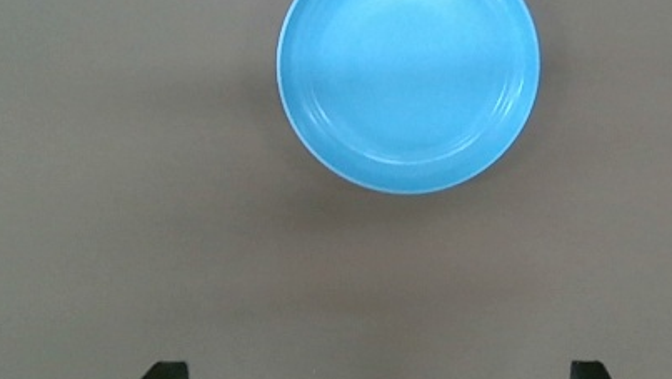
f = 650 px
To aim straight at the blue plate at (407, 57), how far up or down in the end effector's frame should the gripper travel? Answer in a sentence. In the tool frame, the up-or-down offset from the tool line to the blue plate is 8.9 centimeters up.
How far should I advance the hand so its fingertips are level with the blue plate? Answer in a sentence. The remaining forward travel before the fingers are even with the blue plate is 34.6 centimeters.
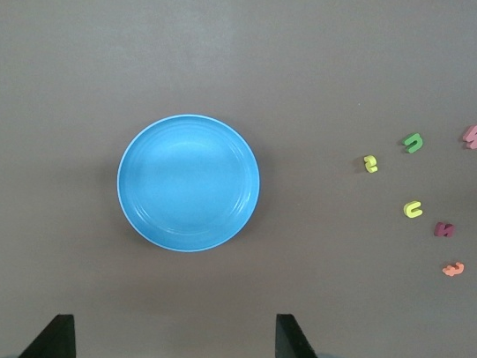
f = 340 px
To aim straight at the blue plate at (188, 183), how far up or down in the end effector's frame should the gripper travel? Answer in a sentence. In the tool frame, the up-or-down offset from the tool line to the blue plate is 4.6 centimeters up.
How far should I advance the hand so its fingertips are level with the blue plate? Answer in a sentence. The remaining forward travel before the fingers are even with the blue plate is 33.1 centimeters.
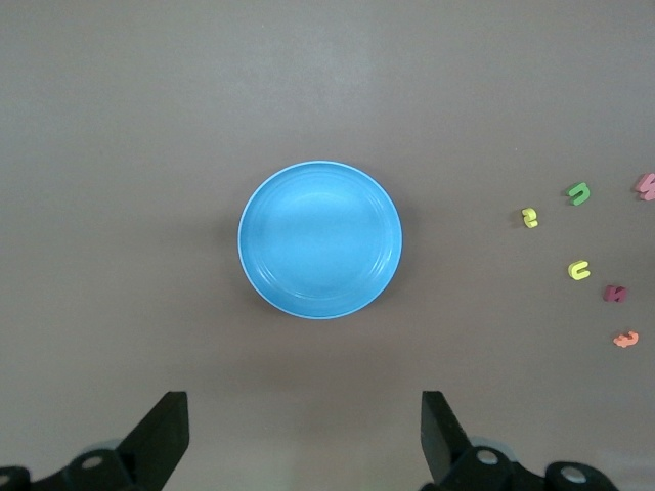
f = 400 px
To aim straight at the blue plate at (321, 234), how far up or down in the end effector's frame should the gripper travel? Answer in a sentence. In the tool frame, the up-or-down offset from the tool line to the blue plate is 5.2 centimeters up.
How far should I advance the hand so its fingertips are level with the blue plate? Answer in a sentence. The remaining forward travel before the fingers are even with the blue plate is 33.4 centimeters.
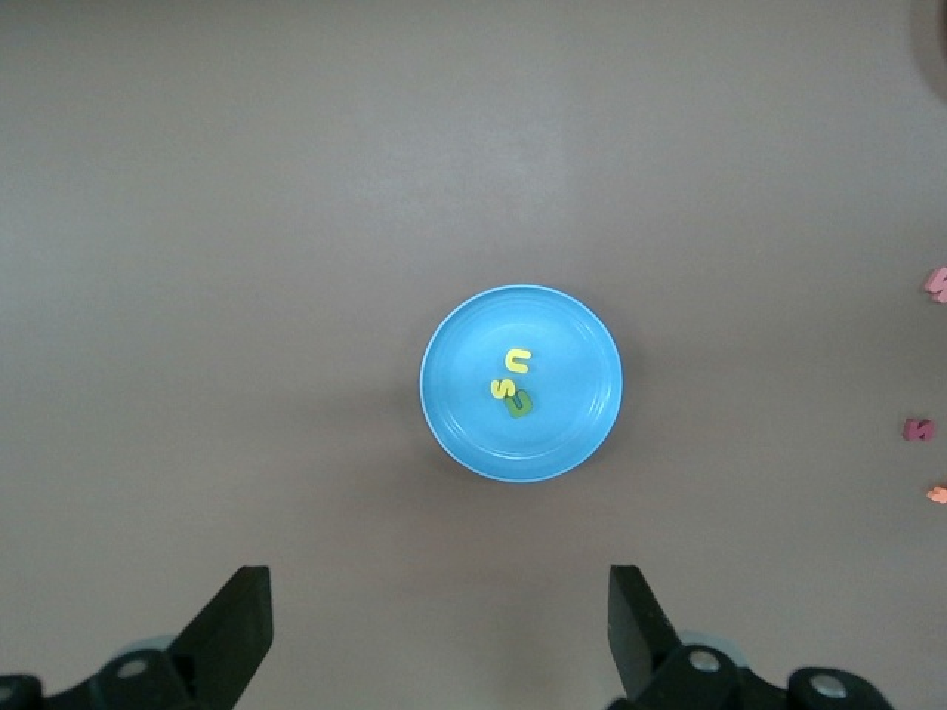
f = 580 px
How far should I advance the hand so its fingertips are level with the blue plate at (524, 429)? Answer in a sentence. The remaining forward travel before the fingers are even with the blue plate is 41.7 centimeters.
